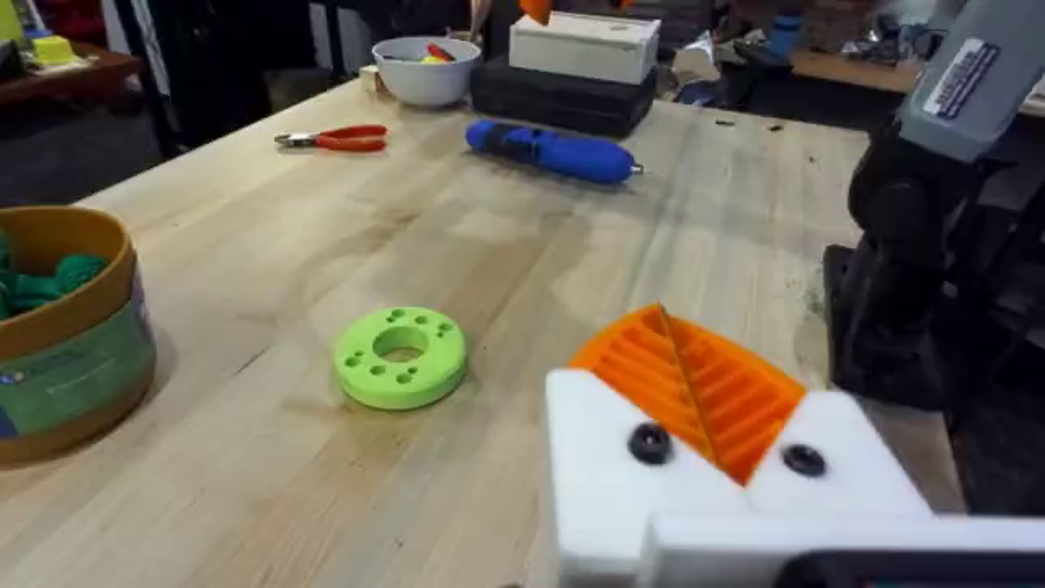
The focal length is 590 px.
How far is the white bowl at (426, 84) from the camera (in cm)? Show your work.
Physical size ~ 12.5 cm
Edges: (379, 71), (471, 71)
Size in the image = 471 - 379 = 92 px
Distance from the camera = focal length * physical size / size in the image = 590 * 12.5 / 92 = 80.2 cm
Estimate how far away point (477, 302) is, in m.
0.479
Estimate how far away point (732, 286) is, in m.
0.514
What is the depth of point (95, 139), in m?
2.981
